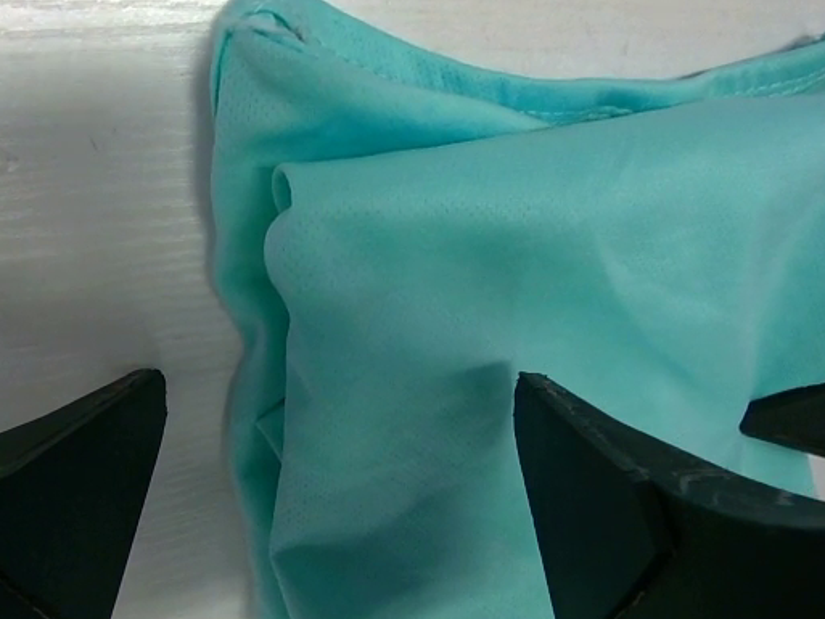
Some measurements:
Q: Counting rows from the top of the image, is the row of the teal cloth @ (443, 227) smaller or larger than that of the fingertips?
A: Smaller.
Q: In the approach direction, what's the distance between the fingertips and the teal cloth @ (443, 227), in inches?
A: Roughly 0.9 in.
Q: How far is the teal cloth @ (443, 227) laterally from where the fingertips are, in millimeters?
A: Right 24 mm.
